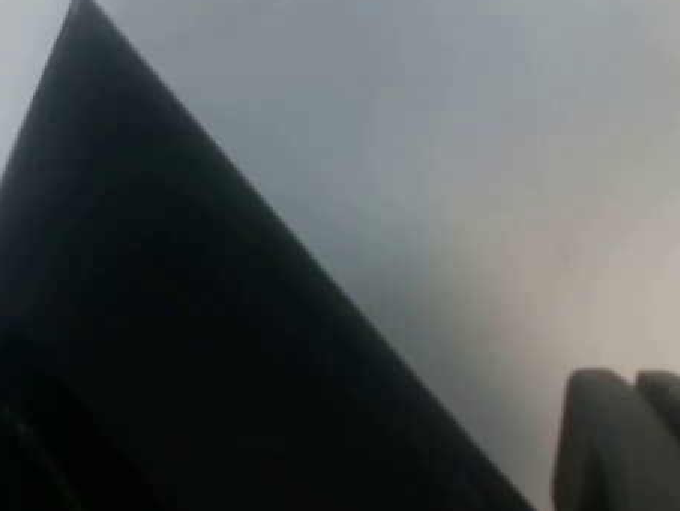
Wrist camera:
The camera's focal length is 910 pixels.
The distance between the lens and point (285, 217) is 222 mm.
From the lens, point (658, 308) is about 200 mm away.
Between point (144, 29) and point (545, 396), the distance is 134 mm.
The depth of point (649, 140) is 202 mm.
A string stretched from point (649, 140) to point (632, 224) would measure 18 mm.
